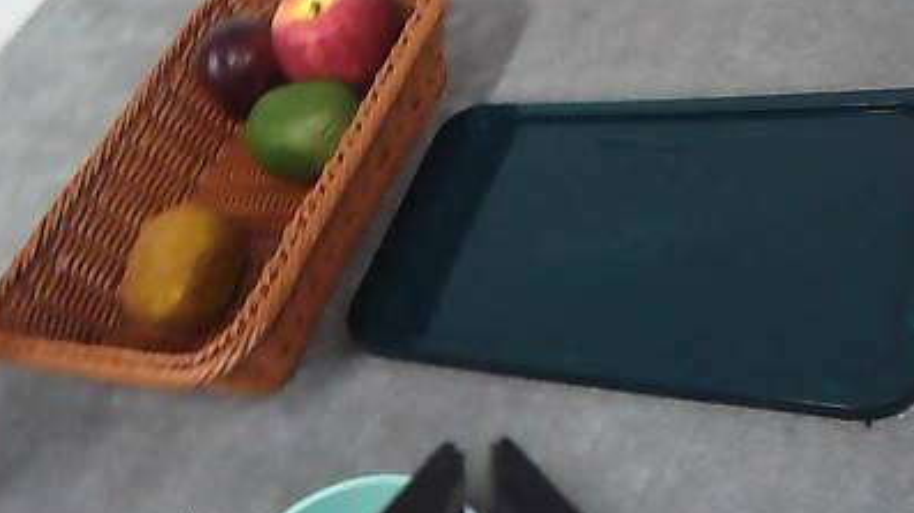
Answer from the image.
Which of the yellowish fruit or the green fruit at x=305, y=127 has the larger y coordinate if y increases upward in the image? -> The green fruit
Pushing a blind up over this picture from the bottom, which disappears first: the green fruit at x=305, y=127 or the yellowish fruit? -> The yellowish fruit
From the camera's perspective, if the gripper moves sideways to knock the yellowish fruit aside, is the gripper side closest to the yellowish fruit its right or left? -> Left
